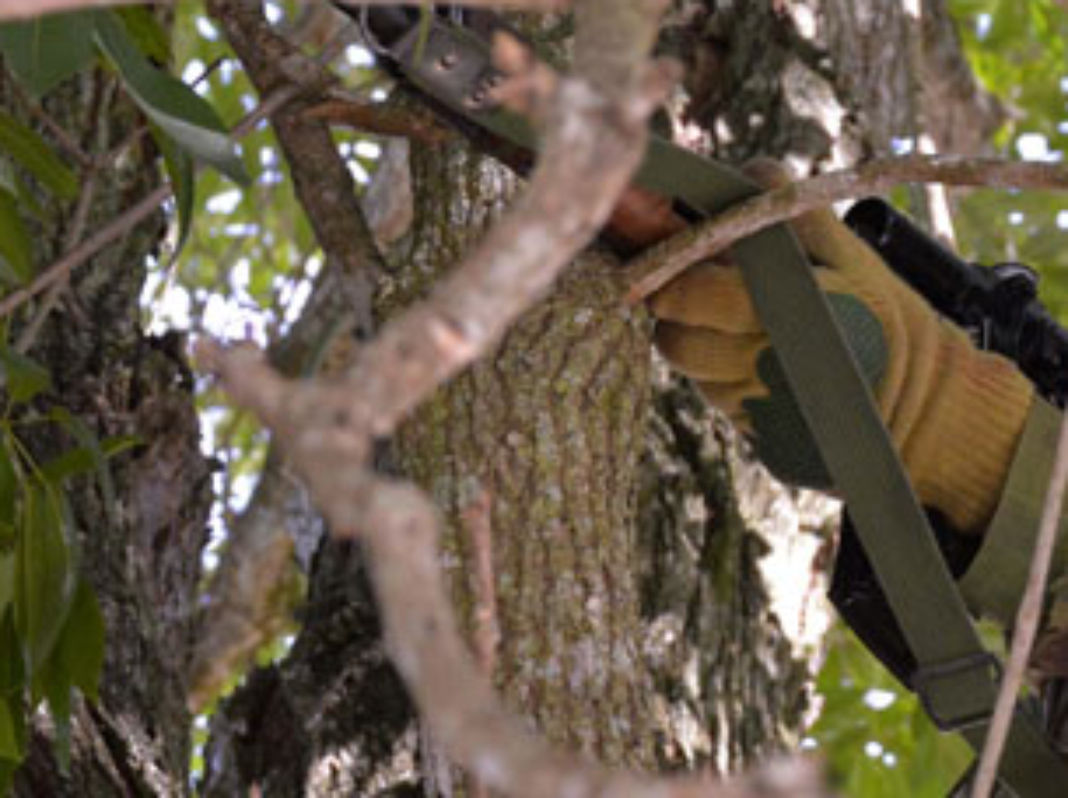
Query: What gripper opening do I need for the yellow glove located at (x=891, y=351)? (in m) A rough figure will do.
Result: 0.11
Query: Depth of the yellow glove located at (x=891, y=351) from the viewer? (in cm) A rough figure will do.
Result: 209
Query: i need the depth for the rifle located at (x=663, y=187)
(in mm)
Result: 2038
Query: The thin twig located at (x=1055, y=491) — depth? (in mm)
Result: 1610
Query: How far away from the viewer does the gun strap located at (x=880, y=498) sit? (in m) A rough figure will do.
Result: 2.05
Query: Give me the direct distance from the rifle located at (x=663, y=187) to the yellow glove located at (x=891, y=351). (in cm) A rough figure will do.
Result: 15
